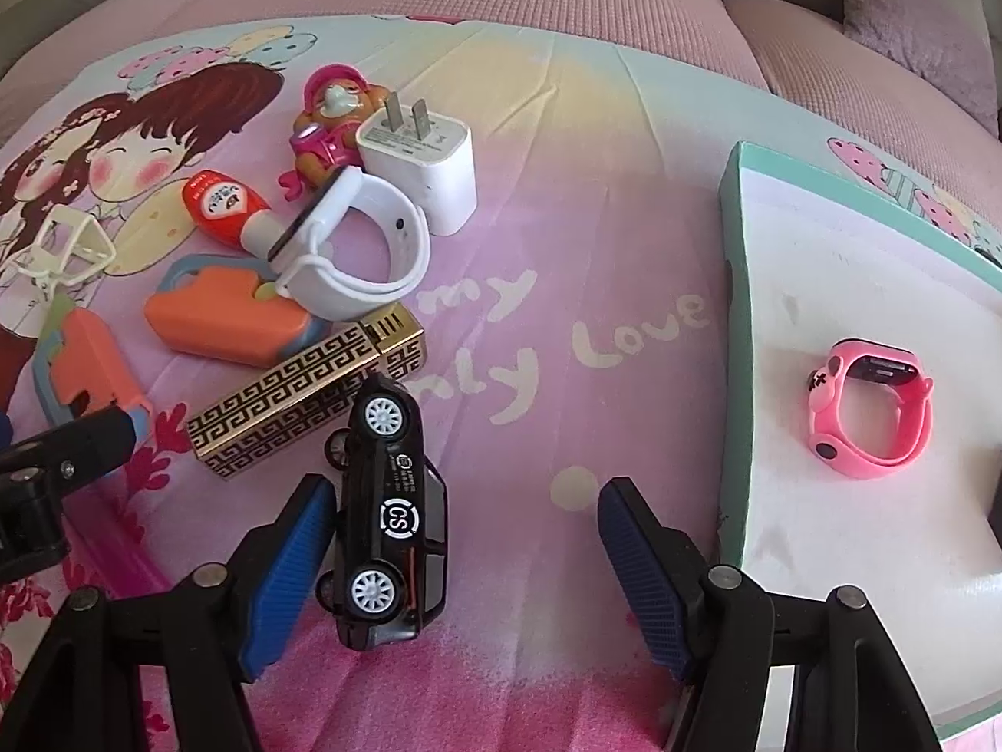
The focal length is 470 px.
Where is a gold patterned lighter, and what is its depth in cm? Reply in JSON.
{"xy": [315, 384], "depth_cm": 13.4}
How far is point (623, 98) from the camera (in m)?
0.23
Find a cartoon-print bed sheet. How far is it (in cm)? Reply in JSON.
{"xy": [575, 311], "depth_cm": 16.3}
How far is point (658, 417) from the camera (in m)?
0.14
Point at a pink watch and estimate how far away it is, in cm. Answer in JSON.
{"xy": [861, 360], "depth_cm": 12.6}
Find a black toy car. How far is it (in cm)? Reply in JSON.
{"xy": [383, 588], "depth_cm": 9.0}
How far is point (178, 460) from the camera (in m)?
0.14
